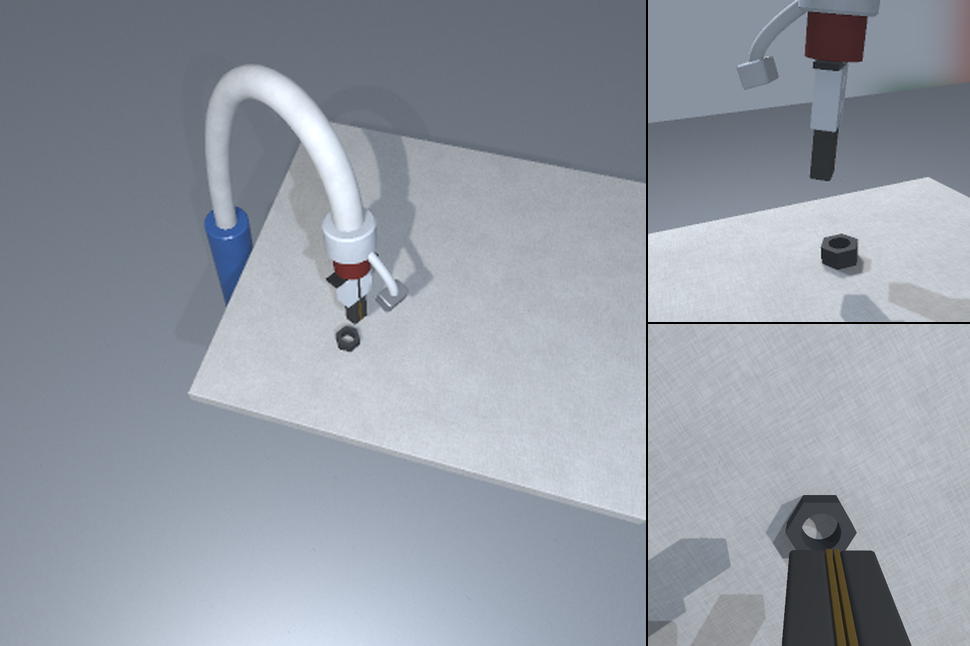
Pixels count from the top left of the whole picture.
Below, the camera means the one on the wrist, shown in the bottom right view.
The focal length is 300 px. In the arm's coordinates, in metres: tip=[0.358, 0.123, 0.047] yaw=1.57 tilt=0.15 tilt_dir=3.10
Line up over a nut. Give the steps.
Nut: pixel (820, 506)
Spot straight below the gripper: (818, 509)
Gap right in the image ≈ 0.001 m
Gap up in the image ≈ 0.002 m
Image right, in the arm's axes = (cos(yaw), sin(yaw)) = (cos(1.57), sin(1.57)) = (0.001, 1.000)
Image up, in the arm's axes = (-sin(yaw), cos(yaw)) = (-1.000, 0.001)
Move = gap right * image right + gap up * image up = 0.001 * (0.001, 1.000) + 0.002 * (-1.000, 0.001) = (-0.002, 0.001) m
New position = tip + move = (0.358, 0.123) + (-0.002, 0.001) = (0.356, 0.124) m
Length of the move = sqrt((-0.002)^2 + 0.001^2) = 0.002 m
Lined up to begin with (within 0.02 m)? 0.002 < 0.02, so yes
